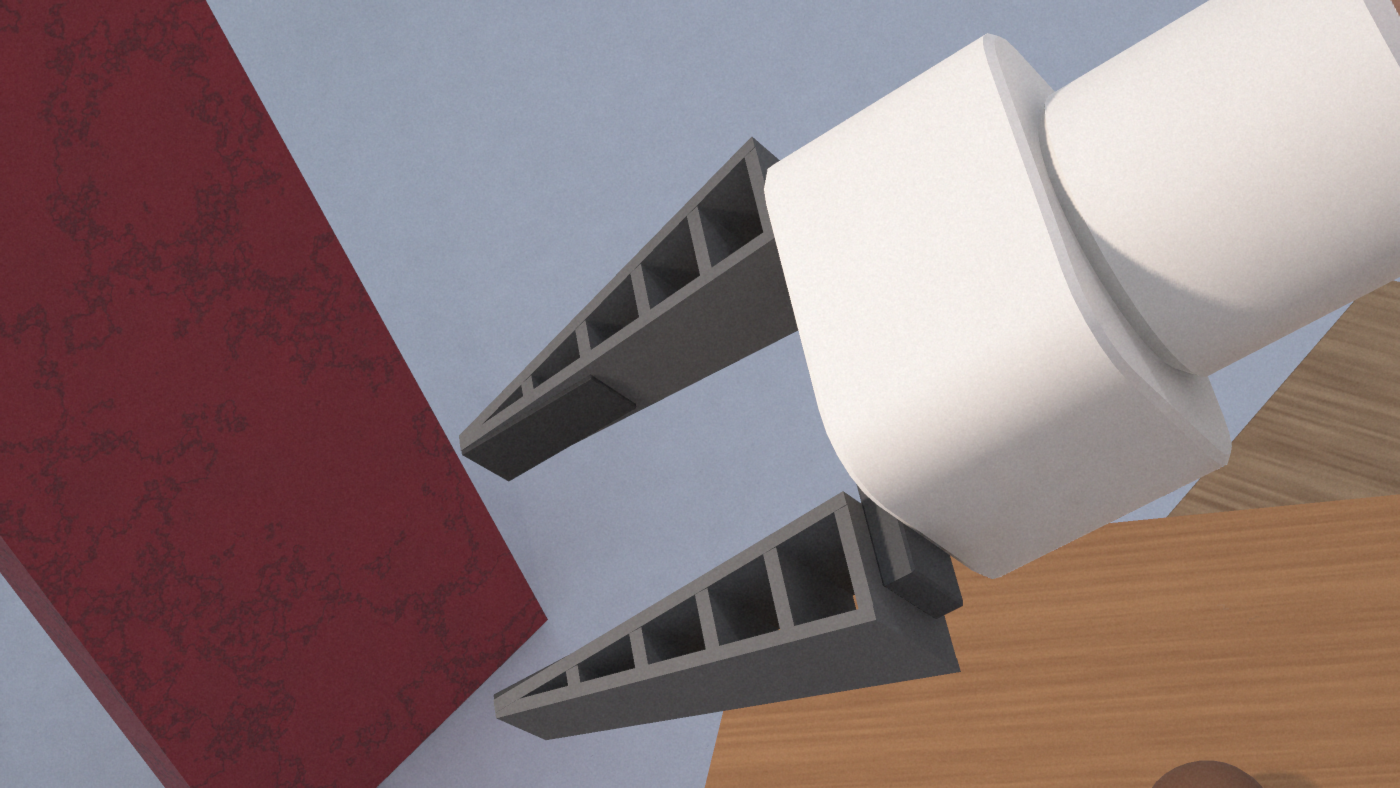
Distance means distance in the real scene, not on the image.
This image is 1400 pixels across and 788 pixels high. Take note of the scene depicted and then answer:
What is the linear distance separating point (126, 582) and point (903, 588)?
5.283 feet

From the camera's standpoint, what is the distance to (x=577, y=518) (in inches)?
91.39

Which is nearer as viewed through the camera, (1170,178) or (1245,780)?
(1170,178)

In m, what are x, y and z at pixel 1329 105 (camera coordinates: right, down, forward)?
(0.089, -0.041, 0.299)

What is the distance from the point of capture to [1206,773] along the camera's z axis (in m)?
0.611

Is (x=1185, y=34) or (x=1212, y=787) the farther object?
(x=1212, y=787)

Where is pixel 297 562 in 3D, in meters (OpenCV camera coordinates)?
(-0.374, 0.157, 1.965)

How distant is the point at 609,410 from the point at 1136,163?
12.3cm

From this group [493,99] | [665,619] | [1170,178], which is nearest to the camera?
[1170,178]

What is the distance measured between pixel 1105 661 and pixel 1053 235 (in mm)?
421

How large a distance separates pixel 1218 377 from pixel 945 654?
73.74 inches

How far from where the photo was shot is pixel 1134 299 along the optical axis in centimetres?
31.5

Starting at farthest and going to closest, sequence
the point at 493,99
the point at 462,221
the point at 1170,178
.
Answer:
the point at 493,99 → the point at 462,221 → the point at 1170,178

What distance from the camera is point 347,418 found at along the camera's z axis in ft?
6.436

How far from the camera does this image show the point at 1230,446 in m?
0.339

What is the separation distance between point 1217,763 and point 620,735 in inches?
57.72

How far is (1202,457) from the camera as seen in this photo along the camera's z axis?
329 millimetres

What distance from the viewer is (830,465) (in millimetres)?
2245

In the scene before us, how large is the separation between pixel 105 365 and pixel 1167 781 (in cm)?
133.0

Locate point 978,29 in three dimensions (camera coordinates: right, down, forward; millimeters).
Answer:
(371, -486, 2814)

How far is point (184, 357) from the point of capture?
1.826 meters

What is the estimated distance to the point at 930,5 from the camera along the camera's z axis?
9.531ft
